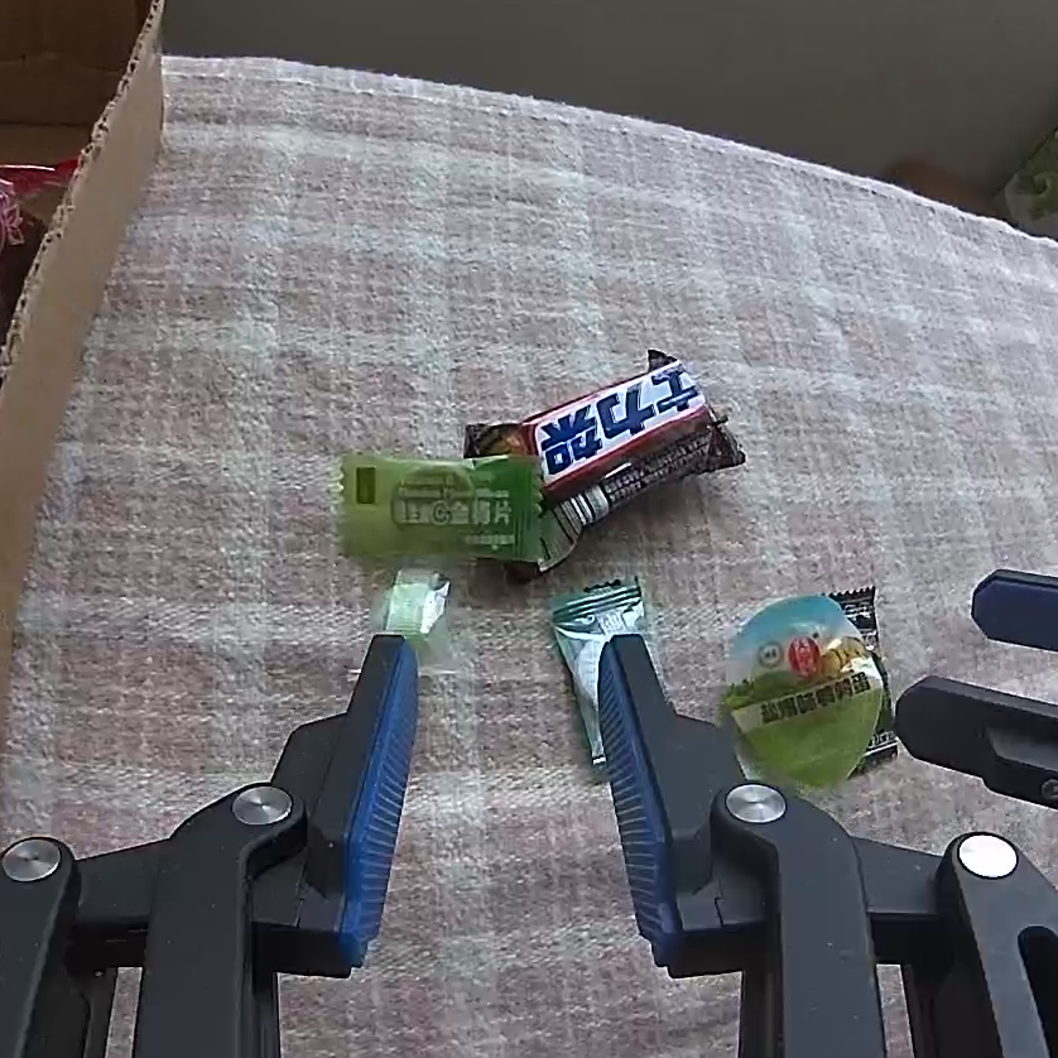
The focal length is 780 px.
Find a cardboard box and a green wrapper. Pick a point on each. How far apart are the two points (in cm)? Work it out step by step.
Cardboard box: at (0, 56), depth ≈ 18.5 cm
Green wrapper: at (399, 505), depth ≈ 18.2 cm
Offset in the image plane ≈ 19.5 cm
Depth offset = 18.5 − 18.2 = 0.3 cm
Straight-line distance = √(offset in the image plane² + depth offset²) = √(19.5² + 0.3²) = 19.5 cm
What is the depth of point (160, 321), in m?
0.195
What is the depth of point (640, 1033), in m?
0.146
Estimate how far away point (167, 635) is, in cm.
16.3
